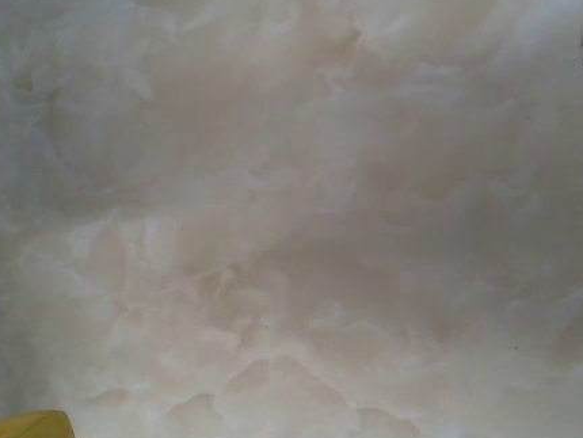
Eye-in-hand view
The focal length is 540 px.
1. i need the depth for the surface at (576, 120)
About 0.138 meters.
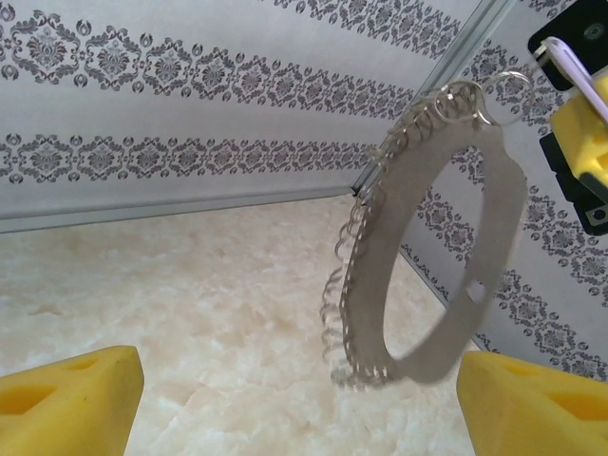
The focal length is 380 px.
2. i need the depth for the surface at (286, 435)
About 0.409 meters.
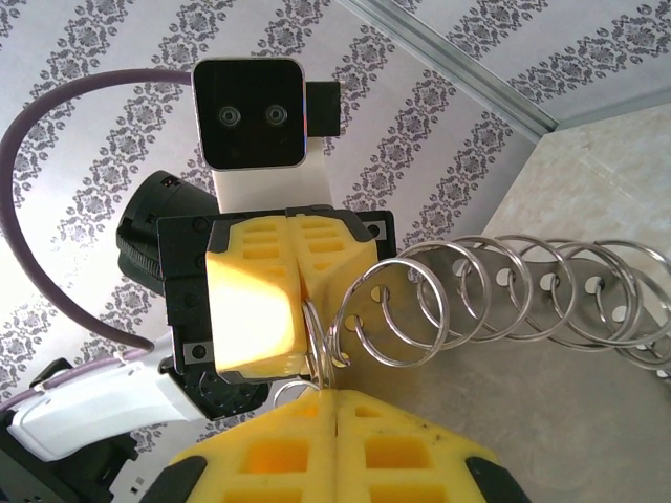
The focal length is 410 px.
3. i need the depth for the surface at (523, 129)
About 0.762 meters.
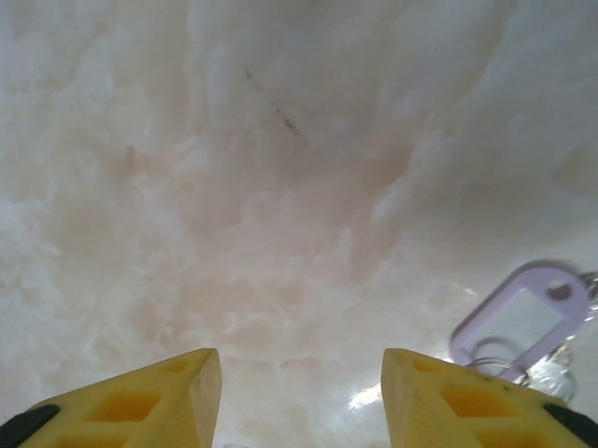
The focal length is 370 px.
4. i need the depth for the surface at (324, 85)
About 0.124 meters.
